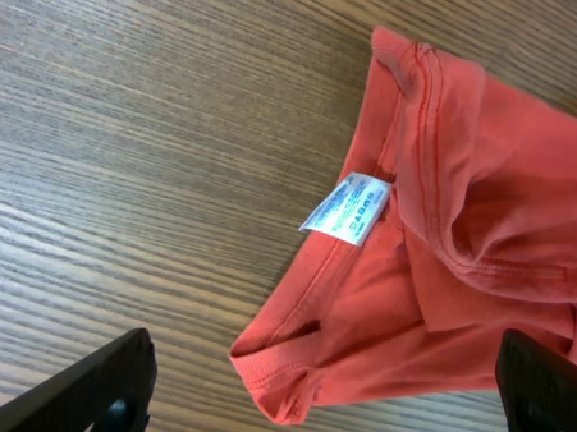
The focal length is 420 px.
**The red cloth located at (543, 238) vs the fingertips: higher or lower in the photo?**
The red cloth located at (543, 238) is higher in the photo.

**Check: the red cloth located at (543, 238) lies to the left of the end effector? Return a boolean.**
false

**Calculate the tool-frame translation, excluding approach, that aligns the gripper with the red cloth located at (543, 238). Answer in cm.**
Shift 10.2 centimetres to the right and 3.0 centimetres down.

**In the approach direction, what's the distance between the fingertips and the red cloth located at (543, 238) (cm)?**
Estimated 9.9 centimetres.

